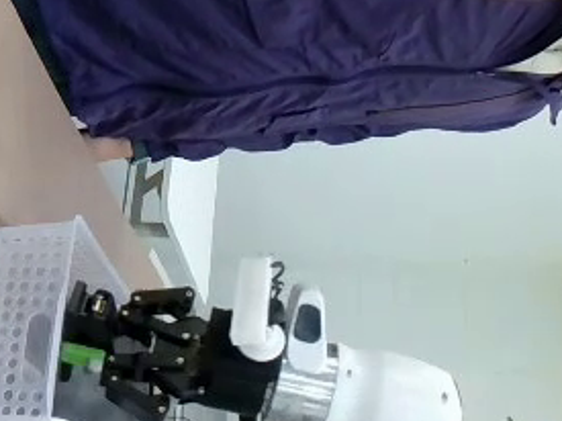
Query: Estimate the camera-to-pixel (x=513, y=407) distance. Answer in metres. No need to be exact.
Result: 3.6 meters
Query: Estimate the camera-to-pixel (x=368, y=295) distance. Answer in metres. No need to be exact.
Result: 3.9 meters
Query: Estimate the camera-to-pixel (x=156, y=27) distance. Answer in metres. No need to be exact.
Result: 0.8 meters
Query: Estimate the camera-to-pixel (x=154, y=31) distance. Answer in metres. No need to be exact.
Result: 0.8 meters
